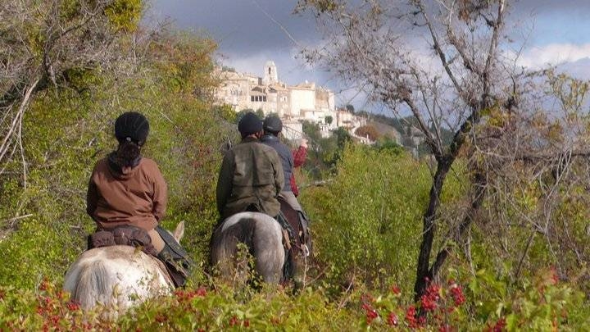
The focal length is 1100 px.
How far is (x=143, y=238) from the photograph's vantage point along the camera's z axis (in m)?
8.65

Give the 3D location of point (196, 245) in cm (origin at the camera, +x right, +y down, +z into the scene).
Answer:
(-220, 177, 2456)

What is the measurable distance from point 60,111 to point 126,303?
9.11 metres

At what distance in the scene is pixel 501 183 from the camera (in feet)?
45.4

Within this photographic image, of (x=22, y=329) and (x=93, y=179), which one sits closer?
(x=22, y=329)

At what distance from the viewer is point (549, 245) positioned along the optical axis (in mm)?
11688

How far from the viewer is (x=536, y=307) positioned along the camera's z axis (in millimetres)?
4723

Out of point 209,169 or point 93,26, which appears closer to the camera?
point 93,26

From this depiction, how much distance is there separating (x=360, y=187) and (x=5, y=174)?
21754 mm

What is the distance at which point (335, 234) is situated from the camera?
35.2 metres

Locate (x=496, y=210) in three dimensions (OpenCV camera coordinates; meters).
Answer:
(2.55, 0.56, 13.93)

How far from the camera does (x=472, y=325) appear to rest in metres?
5.40

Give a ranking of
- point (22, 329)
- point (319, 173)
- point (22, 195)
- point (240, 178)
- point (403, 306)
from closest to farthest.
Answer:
point (22, 329)
point (403, 306)
point (240, 178)
point (22, 195)
point (319, 173)

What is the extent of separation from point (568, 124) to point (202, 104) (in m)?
23.2

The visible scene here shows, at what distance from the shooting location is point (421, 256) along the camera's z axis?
16734 mm

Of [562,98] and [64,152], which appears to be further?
[64,152]

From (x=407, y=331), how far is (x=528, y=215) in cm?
739

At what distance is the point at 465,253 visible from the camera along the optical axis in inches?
472

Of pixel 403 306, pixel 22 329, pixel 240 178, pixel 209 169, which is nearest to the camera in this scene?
pixel 22 329

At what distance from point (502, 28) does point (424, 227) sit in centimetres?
321

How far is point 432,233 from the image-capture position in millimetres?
16188

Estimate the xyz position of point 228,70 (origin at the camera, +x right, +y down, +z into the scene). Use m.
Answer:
(-3.02, -4.30, 49.88)

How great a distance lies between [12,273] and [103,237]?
6589 mm
